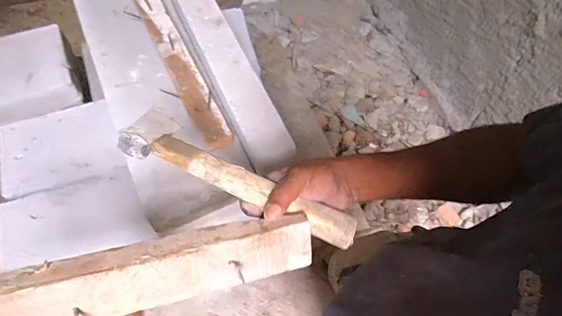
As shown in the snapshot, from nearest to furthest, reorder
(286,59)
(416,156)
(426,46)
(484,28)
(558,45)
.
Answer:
(416,156), (558,45), (484,28), (426,46), (286,59)

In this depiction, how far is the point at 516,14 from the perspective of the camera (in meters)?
1.088

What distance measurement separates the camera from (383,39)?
1.712 m

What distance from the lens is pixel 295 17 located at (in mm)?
1781

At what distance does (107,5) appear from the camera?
2.796 ft

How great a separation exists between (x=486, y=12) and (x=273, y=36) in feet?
2.916

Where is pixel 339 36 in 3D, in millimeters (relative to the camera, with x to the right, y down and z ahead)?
(265, -545, 1745)

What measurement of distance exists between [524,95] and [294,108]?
82.0 centimetres

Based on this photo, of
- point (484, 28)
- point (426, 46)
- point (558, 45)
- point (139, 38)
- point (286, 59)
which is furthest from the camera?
point (286, 59)

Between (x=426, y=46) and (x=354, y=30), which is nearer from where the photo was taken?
(x=426, y=46)

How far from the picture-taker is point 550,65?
3.420 ft

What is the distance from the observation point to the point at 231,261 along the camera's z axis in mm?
381

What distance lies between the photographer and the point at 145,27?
811mm

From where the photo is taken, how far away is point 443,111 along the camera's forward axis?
5.113ft

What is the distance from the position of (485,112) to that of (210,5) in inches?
39.98

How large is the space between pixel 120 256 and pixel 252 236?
11.8 centimetres

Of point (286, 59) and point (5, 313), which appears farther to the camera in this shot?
point (286, 59)

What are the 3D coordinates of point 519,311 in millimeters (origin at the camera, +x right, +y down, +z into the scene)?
(147, 94, 233)

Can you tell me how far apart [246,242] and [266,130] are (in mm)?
321

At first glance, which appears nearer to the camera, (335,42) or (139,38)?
(139,38)

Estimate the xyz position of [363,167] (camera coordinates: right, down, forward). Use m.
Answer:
(0.095, 0.011, 0.444)

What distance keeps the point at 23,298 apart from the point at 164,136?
19.3 centimetres

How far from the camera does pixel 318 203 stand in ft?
1.423
